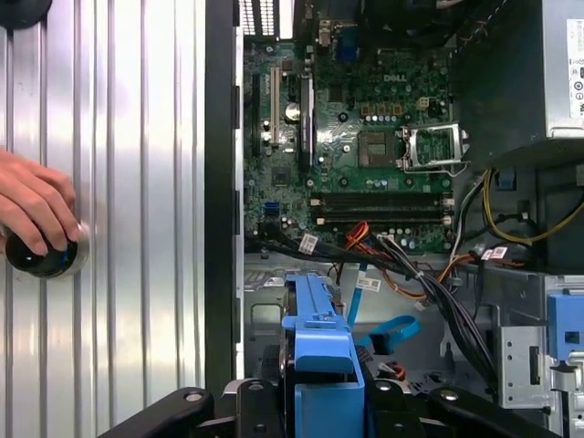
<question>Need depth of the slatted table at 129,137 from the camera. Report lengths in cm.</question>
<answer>approx. 42.5 cm</answer>
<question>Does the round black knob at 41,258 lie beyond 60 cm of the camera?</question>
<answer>no</answer>
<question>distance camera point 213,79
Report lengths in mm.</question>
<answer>approx. 253 mm</answer>
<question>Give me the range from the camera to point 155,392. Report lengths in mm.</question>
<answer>approx. 420 mm</answer>
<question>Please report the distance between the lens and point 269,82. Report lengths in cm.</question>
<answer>approx. 41.0 cm</answer>
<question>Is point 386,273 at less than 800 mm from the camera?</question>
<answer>yes</answer>
